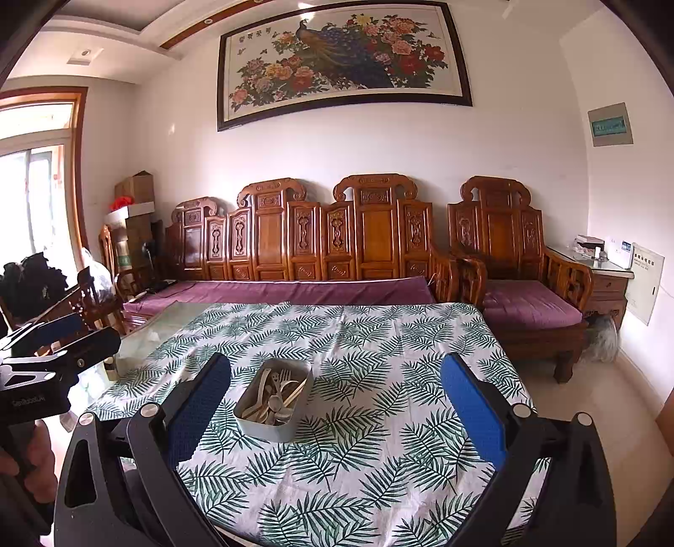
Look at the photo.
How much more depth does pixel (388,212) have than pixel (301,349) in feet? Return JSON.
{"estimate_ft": 2.6}

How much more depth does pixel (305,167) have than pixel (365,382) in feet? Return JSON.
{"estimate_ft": 3.3}

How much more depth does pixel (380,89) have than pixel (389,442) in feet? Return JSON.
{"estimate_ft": 2.9}

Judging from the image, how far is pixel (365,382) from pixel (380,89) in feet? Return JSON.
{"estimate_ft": 5.5}

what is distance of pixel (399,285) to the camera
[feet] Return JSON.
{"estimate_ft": 4.7}

